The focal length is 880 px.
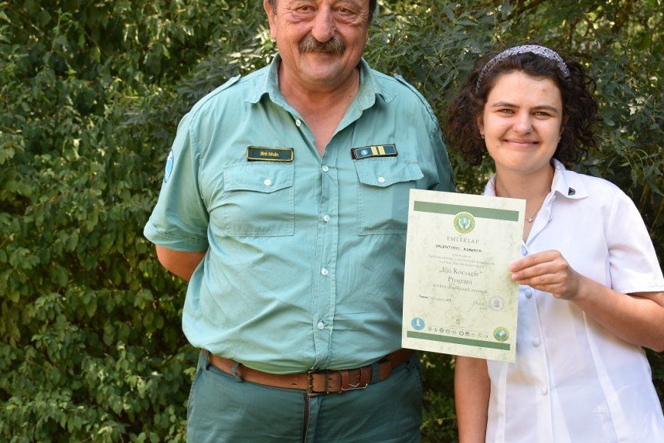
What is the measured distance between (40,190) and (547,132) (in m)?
3.64

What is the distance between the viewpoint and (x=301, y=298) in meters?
2.48

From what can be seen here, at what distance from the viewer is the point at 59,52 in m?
5.70

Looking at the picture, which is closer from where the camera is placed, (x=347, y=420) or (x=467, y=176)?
(x=347, y=420)

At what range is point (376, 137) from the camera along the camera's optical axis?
263 centimetres

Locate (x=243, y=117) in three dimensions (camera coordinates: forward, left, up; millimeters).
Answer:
(2630, 265, 309)

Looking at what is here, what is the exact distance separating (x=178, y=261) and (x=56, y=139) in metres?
2.80

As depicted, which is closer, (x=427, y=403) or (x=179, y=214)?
(x=179, y=214)

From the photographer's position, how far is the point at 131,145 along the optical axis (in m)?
5.07

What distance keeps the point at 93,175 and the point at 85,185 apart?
0.07 metres

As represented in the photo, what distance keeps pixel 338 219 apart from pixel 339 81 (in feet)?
1.34

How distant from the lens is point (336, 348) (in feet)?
8.15

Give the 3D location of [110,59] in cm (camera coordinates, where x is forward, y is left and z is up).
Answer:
(561, 140, 103)

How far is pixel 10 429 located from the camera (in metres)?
5.36

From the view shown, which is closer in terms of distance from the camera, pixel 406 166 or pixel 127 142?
pixel 406 166

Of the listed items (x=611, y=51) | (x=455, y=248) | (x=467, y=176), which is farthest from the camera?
(x=467, y=176)

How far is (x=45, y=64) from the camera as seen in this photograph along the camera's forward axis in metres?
5.62

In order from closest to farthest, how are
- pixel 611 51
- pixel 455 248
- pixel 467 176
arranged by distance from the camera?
pixel 455 248, pixel 611 51, pixel 467 176

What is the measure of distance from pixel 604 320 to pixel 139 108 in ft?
11.5

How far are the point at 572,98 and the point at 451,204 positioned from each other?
473 millimetres

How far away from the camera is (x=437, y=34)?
12.7 feet

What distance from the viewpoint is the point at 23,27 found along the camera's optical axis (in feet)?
19.1

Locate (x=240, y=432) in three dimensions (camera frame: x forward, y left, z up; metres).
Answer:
(2.59, 0.27, -0.61)
